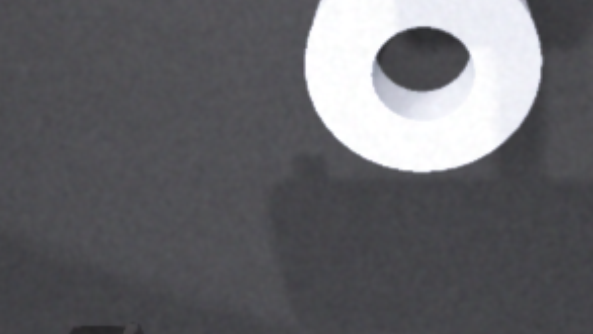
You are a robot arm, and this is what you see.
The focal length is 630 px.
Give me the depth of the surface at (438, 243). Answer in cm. 25.6 cm, roughly.
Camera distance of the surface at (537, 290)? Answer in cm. About 26.4 cm from the camera.
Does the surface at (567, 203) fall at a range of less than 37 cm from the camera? Yes
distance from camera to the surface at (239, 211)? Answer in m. 0.261 m.
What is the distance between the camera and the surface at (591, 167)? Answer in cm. It's 22.2 cm away.
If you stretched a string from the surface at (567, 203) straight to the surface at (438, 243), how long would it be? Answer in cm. Looks like 5.5 cm.
